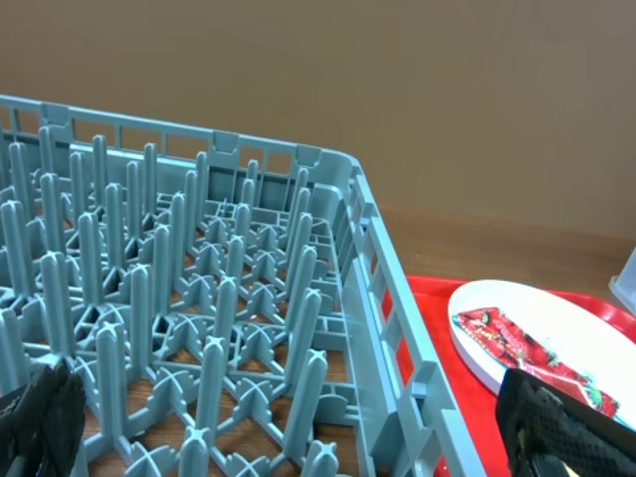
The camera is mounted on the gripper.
Question: How much more must the gripper move forward for its fingers to be level with the plate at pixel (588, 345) (inches)? Just the number.
Answer: 9.9

Question: Looking at the image, how far left or right of the fingertips is the plate (inches)? Just the number. Count left as positive.
Answer: -11.2

